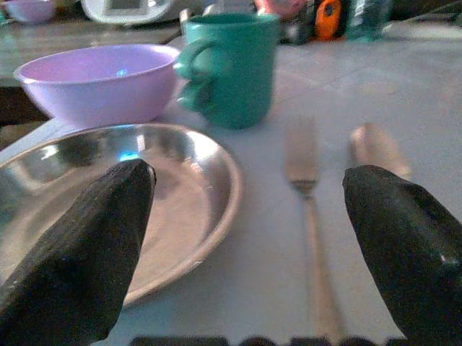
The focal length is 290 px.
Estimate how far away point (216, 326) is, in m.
0.124
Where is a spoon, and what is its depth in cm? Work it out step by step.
Position in the image: (374, 148)
Edge pixels: (350, 139), (404, 155)
Span in the image = √((404 − 350)² + (155 − 139)²) = 56 px
Real span ≈ 4.0 cm
Depth = focal length × real span / span in the image = 290 × 4.0 / 56 = 20.7 cm
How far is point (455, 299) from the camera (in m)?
0.055
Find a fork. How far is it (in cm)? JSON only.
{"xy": [300, 135], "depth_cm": 25.8}
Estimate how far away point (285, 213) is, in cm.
18.0
